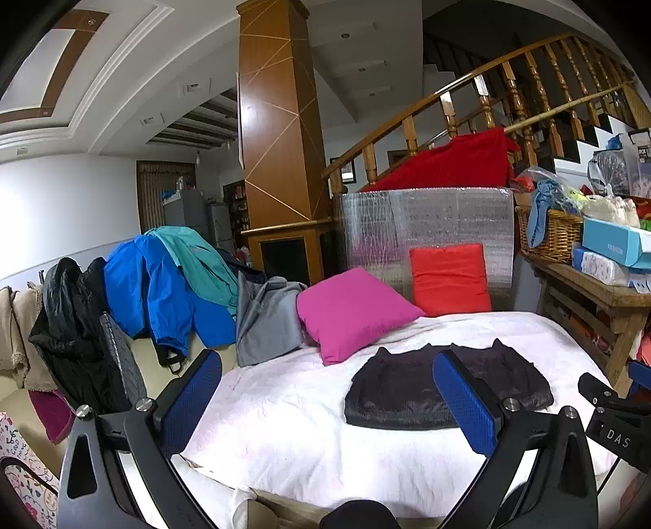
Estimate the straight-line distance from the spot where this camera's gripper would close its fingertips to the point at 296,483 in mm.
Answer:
432

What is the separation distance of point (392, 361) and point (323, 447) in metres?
0.317

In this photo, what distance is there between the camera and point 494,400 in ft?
0.232

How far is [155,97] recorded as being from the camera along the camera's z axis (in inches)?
68.90

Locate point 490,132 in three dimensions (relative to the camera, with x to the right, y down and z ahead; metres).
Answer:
(0.870, -0.772, 0.934)

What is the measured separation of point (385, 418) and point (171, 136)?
4.550 meters

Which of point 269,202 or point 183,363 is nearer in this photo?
point 183,363

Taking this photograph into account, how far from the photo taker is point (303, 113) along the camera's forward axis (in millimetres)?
1096

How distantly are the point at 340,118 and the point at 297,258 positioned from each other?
3.679 metres

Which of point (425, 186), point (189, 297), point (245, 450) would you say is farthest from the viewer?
point (425, 186)

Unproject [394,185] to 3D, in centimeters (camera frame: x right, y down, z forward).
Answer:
(35.9, -48.3, 119.3)

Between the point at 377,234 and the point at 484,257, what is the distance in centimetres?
59.7

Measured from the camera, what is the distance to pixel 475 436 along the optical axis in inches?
2.66

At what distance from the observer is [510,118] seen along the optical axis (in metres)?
1.854

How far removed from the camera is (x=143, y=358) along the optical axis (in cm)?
53.0

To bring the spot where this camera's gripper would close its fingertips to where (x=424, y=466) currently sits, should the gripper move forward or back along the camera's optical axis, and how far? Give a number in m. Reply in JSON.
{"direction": "forward", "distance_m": 0.220}

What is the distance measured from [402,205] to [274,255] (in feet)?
2.354

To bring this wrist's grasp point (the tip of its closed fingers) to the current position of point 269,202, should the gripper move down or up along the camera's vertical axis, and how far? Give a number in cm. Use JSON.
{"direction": "up", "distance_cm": 42.5}

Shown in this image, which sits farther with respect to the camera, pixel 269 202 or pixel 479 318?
pixel 269 202

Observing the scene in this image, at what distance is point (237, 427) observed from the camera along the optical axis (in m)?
0.517

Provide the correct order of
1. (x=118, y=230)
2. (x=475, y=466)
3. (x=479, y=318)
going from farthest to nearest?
(x=118, y=230), (x=479, y=318), (x=475, y=466)

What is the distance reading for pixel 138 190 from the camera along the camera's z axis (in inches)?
119.05

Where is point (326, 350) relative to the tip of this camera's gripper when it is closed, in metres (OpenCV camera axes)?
(0.004, 0.195, 0.655)

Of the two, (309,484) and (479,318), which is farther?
(479,318)

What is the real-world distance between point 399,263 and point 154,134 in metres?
3.729

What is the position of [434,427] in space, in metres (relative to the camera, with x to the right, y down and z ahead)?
(0.229, 0.313, 0.422)

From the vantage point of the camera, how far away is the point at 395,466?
0.365 metres
